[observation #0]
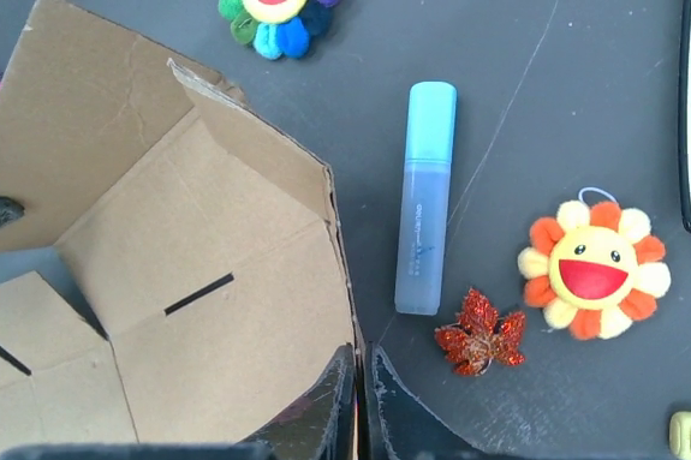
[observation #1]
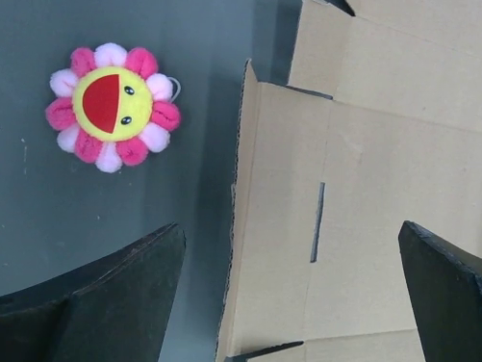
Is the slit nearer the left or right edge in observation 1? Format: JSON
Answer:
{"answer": "right"}
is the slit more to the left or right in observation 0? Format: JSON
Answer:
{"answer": "left"}
